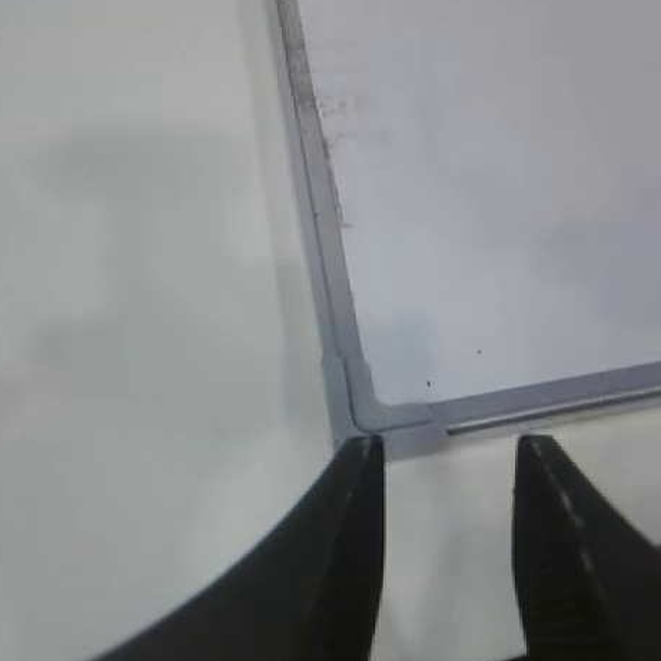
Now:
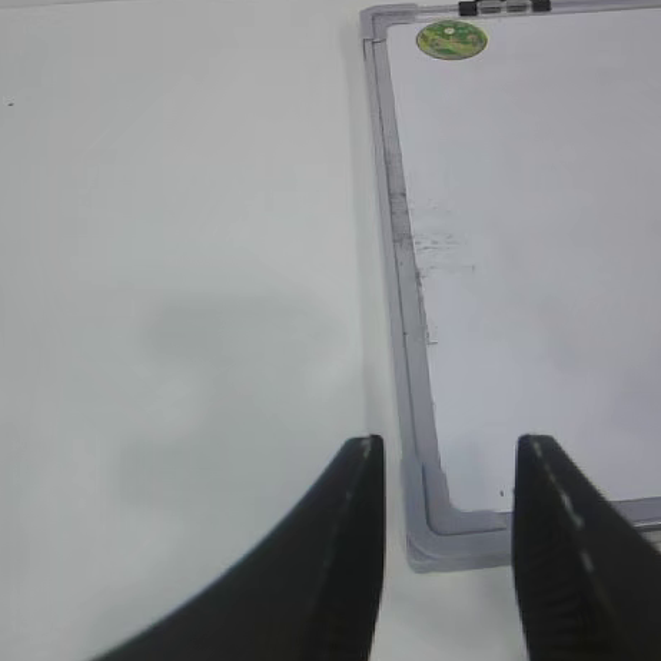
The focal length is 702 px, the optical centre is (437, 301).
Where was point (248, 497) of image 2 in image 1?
[155, 406]
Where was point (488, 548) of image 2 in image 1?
[418, 441]
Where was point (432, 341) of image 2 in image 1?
[347, 222]
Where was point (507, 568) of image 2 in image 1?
[437, 458]
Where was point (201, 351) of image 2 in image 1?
[79, 245]
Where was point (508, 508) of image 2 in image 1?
[436, 398]
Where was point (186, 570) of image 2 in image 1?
[95, 489]
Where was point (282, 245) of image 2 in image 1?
[162, 112]
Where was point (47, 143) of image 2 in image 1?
out of view
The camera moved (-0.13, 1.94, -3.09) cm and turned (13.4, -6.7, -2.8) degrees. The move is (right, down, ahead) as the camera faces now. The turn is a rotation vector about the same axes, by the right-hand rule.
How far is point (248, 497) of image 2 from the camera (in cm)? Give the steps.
Same point in image 1: (155, 406)
Lens distortion: small
Without the rotation = (155, 406) rotated by (-13.4, 6.7, 2.8) degrees = (224, 563)
Parallax in y = 563 - 497 = 66 px
Pixels from centre = 563 - 301 = 262 px
Depth = (focal length * move down - pixels from centre * move ahead) / parallax = (702 * 1.94 - 262 * (-3.09)) / 66 = (1361.88 - (-809.58)) / 66 = 2171.46 / 66 = 32.9 cm
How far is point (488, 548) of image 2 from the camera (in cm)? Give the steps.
Same point in image 1: (418, 441)
Lens distortion: small
Without the rotation = (418, 441) rotated by (-13.4, 6.7, 2.8) degrees = (491, 625)
Parallax in y = 625 - 548 = 77 px
Pixels from centre = 625 - 301 = 324 px
Depth = (focal length * move down - pixels from centre * move ahead) / parallax = (702 * 1.94 - 324 * (-3.09)) / 77 = (1361.88 - (-1001.16)) / 77 = 2363.04 / 77 = 30.7 cm
